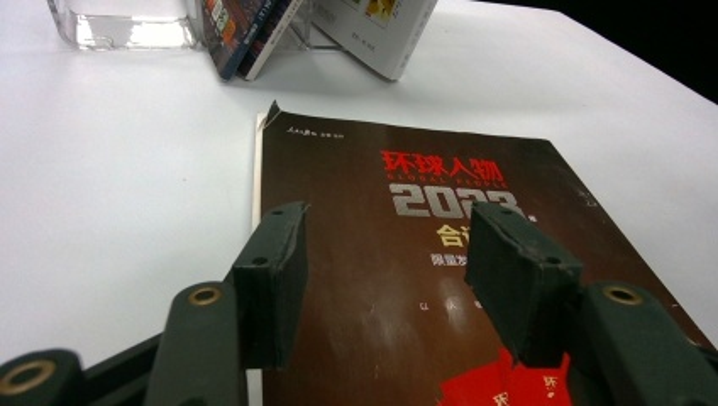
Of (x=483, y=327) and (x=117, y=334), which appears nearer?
(x=117, y=334)

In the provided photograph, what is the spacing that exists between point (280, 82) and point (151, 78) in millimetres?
80

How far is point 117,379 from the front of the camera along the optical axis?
0.193 feet

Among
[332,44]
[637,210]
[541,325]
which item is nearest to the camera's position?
[541,325]

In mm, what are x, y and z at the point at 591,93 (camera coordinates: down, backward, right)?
(-114, -378, 242)

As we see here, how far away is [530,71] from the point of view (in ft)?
1.252

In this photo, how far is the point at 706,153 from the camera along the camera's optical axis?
13.20 inches

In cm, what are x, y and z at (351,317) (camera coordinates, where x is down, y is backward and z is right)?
(4.4, -14.2, -0.3)

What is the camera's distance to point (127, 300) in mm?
131

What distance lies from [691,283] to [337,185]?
0.206 metres

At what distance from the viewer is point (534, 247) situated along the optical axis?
0.077 meters

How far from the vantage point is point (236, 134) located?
0.678ft

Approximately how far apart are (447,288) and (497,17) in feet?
1.532

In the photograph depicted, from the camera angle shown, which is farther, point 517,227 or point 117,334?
point 117,334

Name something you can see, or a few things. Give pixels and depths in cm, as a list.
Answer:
- cover [356, 195]: 18.9 cm

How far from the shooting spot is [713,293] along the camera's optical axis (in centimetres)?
20.3

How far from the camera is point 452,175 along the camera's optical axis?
220 millimetres

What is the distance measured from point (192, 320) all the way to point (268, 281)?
0.048 ft
